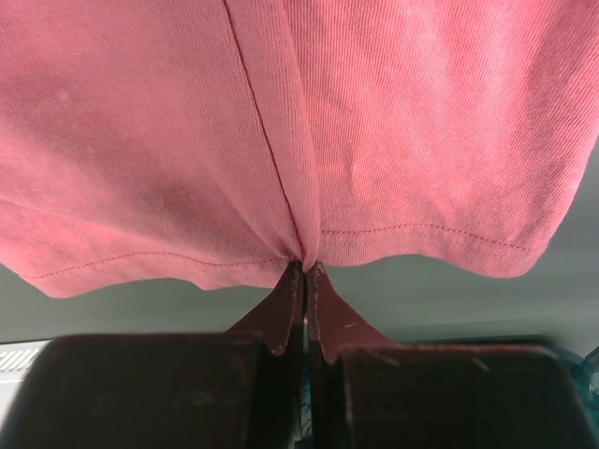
**Question:** How far away does point (43, 117) sit from the point where this was shot?
**Answer:** 4.2 inches

**Question:** Next, the distance between the pink cloth at (374, 140) and point (118, 318).
**Answer:** 7.9 inches

**Question:** Between the pink cloth at (374, 140) and point (91, 309), which is nearer the lens?
**Answer:** The pink cloth at (374, 140)

**Question:** Is point (118, 318) more in the foreground than point (552, 195)?
**Answer:** No

**Question:** Distance of point (275, 111) from camera < 2 inches?
**Answer:** No

**Question:** i need the depth for point (111, 177)
**Answer:** 4.8 inches

